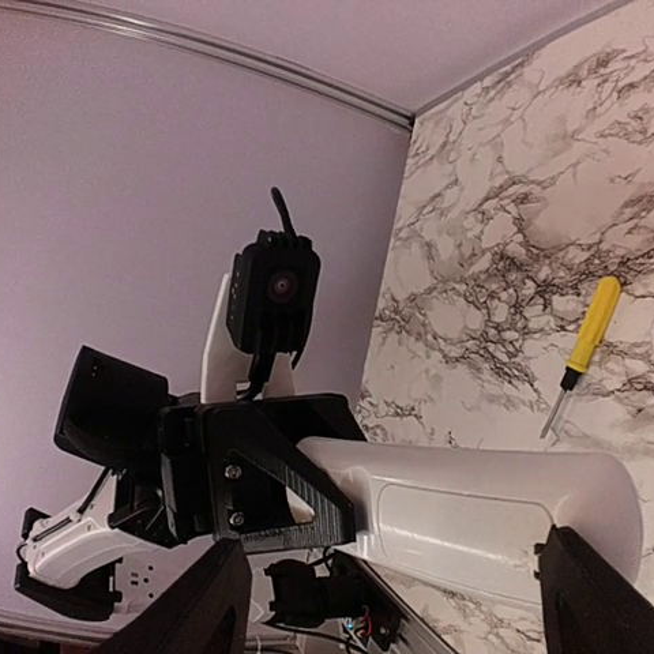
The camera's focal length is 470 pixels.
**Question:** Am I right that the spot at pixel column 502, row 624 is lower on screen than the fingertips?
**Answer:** yes

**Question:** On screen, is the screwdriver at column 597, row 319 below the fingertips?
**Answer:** no

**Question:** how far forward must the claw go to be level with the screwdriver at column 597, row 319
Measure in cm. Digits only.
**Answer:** 25.6

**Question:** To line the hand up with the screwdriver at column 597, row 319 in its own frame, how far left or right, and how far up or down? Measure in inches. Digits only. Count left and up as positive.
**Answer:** (-6.7, -2.6)

